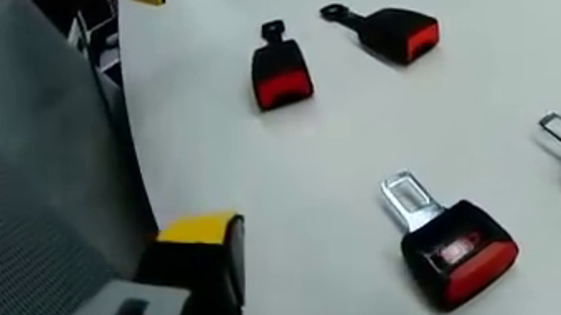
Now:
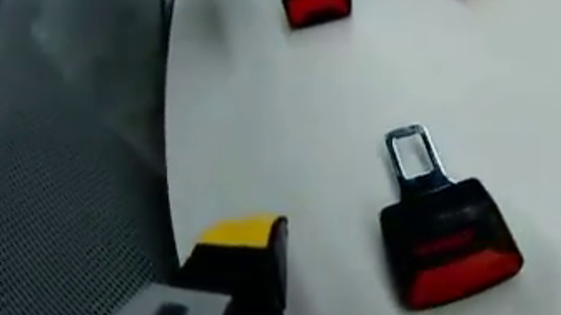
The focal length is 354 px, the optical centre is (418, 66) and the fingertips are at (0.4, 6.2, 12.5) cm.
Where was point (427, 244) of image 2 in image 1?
[447, 253]
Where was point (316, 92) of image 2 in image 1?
[302, 162]
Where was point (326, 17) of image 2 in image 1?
[292, 98]
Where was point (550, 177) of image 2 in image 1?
[513, 192]
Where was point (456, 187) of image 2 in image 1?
[451, 209]
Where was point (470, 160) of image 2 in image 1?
[450, 193]
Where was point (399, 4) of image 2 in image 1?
[351, 80]
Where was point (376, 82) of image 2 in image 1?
[352, 147]
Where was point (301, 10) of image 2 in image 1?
[269, 94]
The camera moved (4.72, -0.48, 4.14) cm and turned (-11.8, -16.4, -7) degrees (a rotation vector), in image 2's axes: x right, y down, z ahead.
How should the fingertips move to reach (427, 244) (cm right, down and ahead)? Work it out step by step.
Match in image 1: (447, 253)
Lens distortion: significant, but it mostly cancels in the depth
With the camera's turn undone = (447, 253) rotated by (11.8, 16.4, 7) degrees = (529, 183)
Disparity in x = 529 - 427 = 102 px
Pixels from centre = 529 - 418 = 111 px
Depth = (focal length * move right - pixels from centre * move ahead) / disparity = (354 * 4.72 - 111 * 4.14) / 102 = (1670.88 - 459.54) / 102 = 1211.34 / 102 = 11.9 cm
Right of the camera ~ 0.3 cm
Down from the camera ~ 6.6 cm
Offset = (right, down, depth) - fingertips = (0.3, 6.6, 11.9) - (0.4, 6.2, 12.5) = (-0.1, 0.4, -0.6) cm
Is that point where the fingertips would close? yes
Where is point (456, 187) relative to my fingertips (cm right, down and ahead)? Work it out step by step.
Match in image 1: (451, 209)
Lens distortion: small
With the camera's turn undone = (451, 209) rotated by (11.8, 16.4, 7) degrees = (540, 145)
Disparity in x = 540 - 456 = 84 px
Pixels from centre = 540 - 418 = 122 px
Depth = (focal length * move right - pixels from centre * move ahead) / disparity = (354 * 4.72 - 122 * 4.14) / 84 = (1670.88 - 505.08) / 84 = 1165.8 / 84 = 13.9 cm
Right of the camera ~ 1.6 cm
Down from the camera ~ 5.0 cm
Offset = (right, down, depth) - fingertips = (1.6, 5.0, 13.9) - (0.4, 6.2, 12.5) = (1.2, -1.2, 1.4) cm
Is that point where the fingertips would close? maybe
